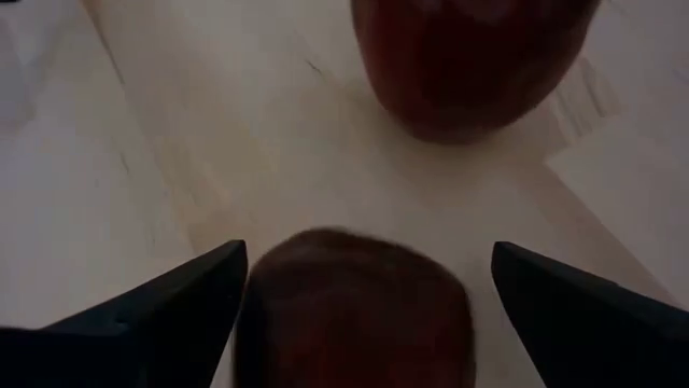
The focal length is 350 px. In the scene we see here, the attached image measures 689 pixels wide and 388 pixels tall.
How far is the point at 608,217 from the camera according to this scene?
0.398 ft

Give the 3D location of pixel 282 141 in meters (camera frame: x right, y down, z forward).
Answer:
(-0.027, -0.024, 0.149)

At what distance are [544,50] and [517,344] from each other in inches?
3.52

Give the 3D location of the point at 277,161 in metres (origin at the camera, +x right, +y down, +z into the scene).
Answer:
(-0.029, -0.015, 0.146)

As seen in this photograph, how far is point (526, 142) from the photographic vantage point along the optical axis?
13.4 cm

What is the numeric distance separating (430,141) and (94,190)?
0.485 ft

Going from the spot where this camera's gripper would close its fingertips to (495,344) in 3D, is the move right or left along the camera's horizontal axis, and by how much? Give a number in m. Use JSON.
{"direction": "right", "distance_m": 0.039}

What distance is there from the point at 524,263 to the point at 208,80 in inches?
6.02

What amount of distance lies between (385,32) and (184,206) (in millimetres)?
107

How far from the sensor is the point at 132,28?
7.19 inches

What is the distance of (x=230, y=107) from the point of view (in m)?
0.16

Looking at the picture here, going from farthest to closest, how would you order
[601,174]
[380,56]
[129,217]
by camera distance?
[129,217], [601,174], [380,56]

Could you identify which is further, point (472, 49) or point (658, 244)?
point (658, 244)

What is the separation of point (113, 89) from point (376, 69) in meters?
0.14

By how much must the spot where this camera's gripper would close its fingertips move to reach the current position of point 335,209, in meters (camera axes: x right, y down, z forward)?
(-0.015, -0.014, 0.027)

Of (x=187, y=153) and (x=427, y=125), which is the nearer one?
(x=427, y=125)

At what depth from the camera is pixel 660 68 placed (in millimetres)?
135

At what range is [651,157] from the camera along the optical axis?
12.5 centimetres

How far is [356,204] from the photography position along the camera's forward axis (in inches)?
5.35

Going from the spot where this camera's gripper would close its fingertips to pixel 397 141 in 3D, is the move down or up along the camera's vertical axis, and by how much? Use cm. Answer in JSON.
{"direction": "up", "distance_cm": 4.2}

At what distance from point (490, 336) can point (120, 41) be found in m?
0.22

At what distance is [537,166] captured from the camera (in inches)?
5.13

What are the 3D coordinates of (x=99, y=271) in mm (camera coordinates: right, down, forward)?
(-102, 30, 142)

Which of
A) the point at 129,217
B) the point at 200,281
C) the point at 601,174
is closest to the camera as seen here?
the point at 200,281

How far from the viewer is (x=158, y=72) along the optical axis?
0.17 metres

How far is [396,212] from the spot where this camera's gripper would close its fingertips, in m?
0.03

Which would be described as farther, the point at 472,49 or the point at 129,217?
the point at 129,217
